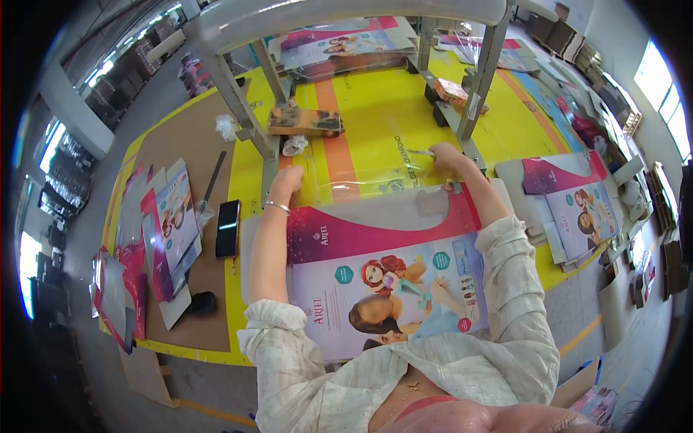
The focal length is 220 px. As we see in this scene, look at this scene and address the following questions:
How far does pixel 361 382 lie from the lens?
0.775 feet

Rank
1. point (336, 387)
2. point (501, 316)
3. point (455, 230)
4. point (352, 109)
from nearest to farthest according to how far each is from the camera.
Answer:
point (336, 387) → point (501, 316) → point (455, 230) → point (352, 109)

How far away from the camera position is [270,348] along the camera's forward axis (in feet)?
0.735

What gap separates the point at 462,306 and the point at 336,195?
38.0 cm

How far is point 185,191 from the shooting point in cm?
59.8

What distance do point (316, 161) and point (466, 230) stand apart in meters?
0.419

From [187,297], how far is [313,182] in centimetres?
46.8

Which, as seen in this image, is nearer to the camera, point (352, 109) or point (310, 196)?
point (310, 196)

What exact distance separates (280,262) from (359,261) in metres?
0.152

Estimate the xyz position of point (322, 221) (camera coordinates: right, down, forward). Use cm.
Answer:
(-7.0, 1.5, 45.9)

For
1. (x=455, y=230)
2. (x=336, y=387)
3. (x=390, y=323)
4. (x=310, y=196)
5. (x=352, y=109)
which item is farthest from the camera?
(x=352, y=109)

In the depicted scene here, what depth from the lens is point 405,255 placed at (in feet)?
1.374

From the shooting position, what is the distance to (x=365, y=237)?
17.28 inches

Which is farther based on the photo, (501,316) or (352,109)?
(352,109)

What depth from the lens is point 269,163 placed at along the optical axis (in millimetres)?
541

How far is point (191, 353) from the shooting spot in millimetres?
393

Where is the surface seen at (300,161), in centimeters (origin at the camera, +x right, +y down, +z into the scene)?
(-15.7, -14.9, 60.8)

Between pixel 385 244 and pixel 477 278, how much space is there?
0.201 meters

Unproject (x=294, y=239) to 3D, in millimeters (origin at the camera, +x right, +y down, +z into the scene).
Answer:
(-127, 53, 447)

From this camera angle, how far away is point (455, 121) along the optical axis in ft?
1.777

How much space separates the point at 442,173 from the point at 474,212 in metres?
0.149

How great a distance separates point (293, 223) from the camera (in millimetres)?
460
